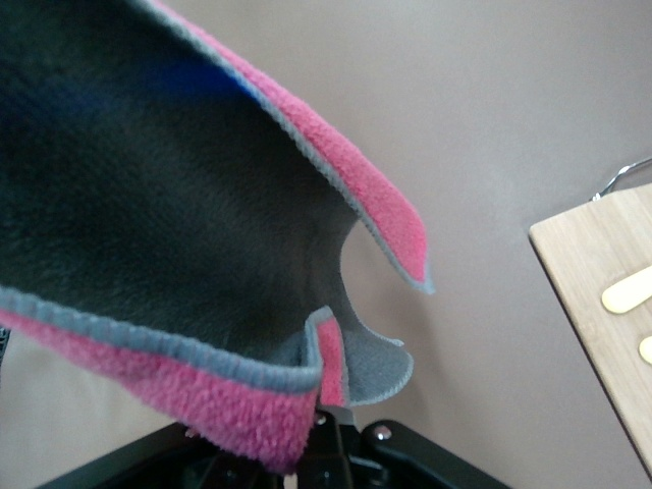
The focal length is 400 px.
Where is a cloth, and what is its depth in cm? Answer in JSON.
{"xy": [183, 245], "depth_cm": 17.9}
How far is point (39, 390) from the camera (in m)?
0.63
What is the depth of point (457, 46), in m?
0.46
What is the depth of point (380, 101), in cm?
48.2
